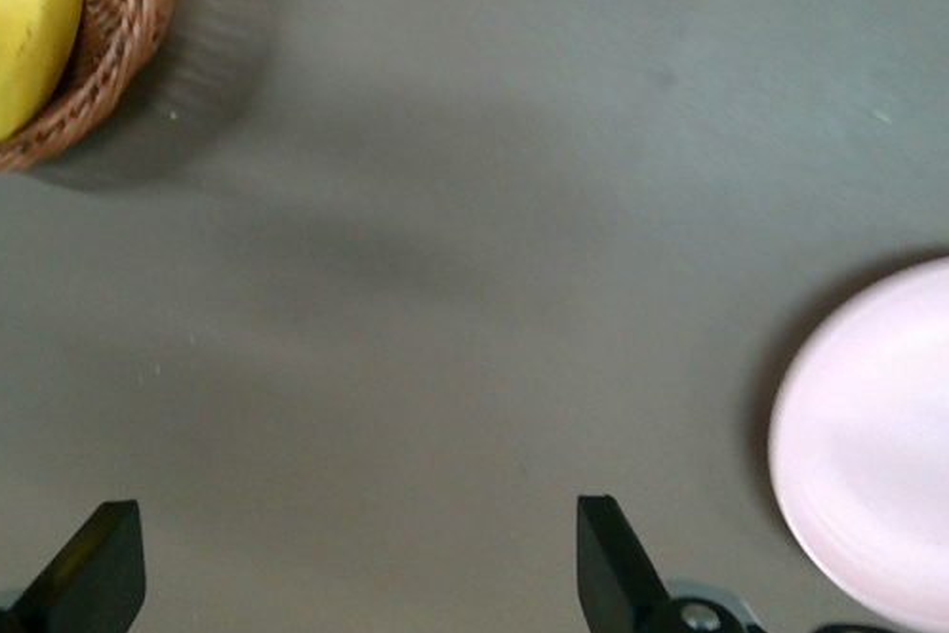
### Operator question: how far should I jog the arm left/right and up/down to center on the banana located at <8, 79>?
0.187 m left and 0.118 m up, roughly.

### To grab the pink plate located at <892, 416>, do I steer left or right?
Should be right.

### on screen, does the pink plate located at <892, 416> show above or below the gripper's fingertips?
In the 2D image, the pink plate located at <892, 416> is above the gripper's fingertips.

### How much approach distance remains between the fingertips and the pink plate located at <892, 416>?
Estimated 0.201 m.

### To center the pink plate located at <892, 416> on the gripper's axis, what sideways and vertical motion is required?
Go 0.259 m right and 0.052 m down.

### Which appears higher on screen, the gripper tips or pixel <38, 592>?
In the image, the gripper tips appear higher than pixel <38, 592>.

